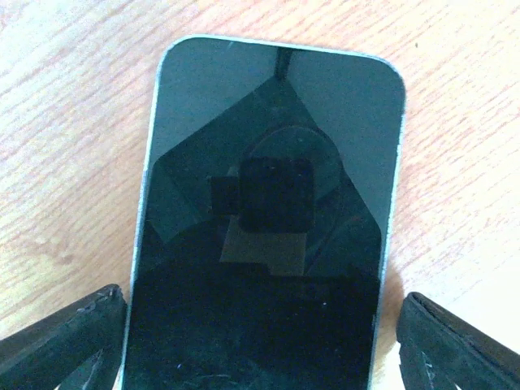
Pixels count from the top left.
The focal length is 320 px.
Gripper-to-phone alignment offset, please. Shift 0.1 centimetres to the right and 3.0 centimetres up.
